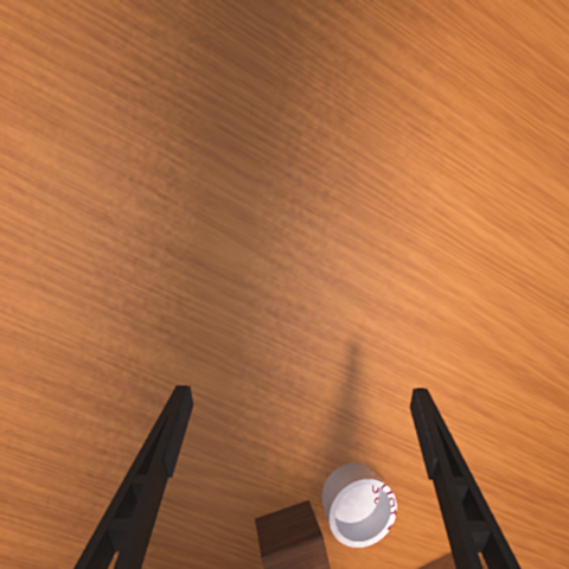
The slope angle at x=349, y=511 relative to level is 0°.
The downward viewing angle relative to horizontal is 79°.
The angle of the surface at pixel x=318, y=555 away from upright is 90°.
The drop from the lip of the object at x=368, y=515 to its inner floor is 0.5 inches.
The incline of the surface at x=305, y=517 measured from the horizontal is 90°.
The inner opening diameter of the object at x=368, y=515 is 1.0 inches.
